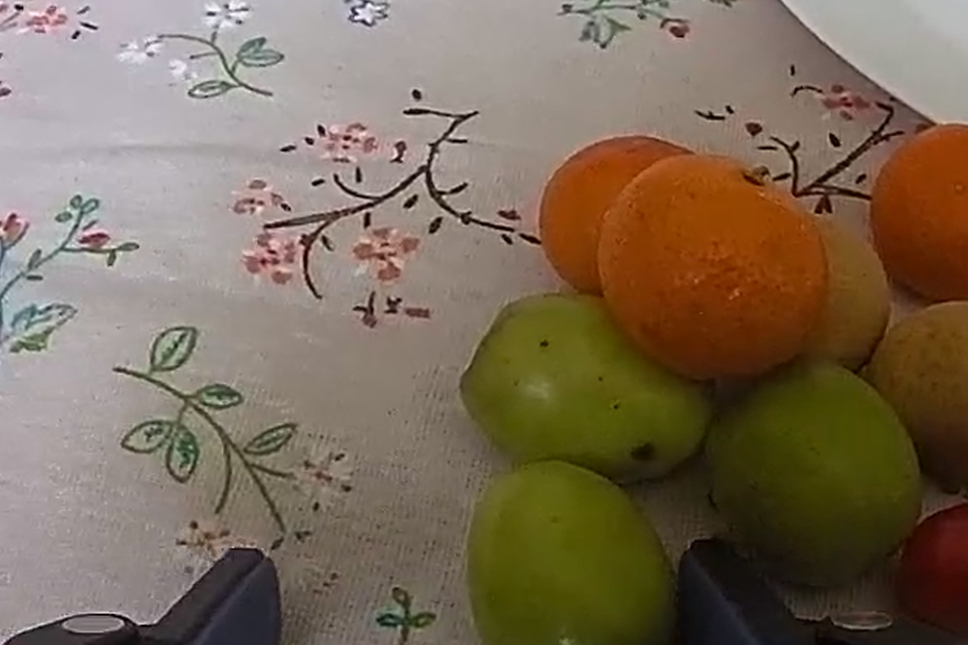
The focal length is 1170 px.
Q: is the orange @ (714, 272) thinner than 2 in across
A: yes
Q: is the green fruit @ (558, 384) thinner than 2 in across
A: yes
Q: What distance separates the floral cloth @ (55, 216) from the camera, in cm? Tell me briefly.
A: In this image, the depth of the floral cloth @ (55, 216) is roughly 21.8 cm.
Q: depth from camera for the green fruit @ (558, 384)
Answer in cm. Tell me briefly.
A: From the lens, the green fruit @ (558, 384) is about 16.5 cm away.
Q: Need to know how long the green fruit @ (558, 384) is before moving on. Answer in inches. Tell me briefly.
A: Physically, the green fruit @ (558, 384) is about 1.3 in in length.
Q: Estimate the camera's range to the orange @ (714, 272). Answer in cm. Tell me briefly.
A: The estimated depth of the orange @ (714, 272) from the camera is 15.4 cm.
